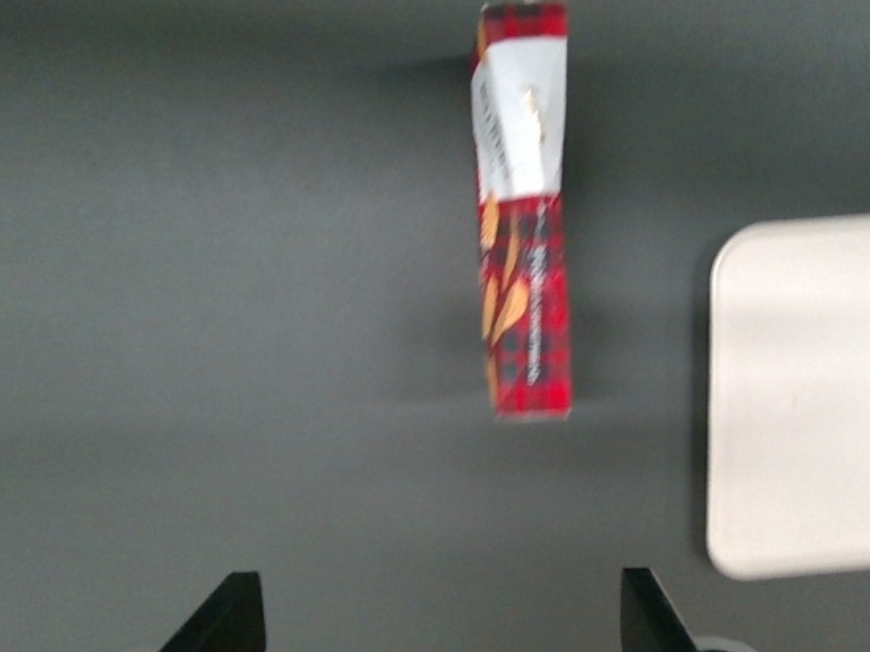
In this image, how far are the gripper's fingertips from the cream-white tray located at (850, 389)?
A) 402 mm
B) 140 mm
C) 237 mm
A

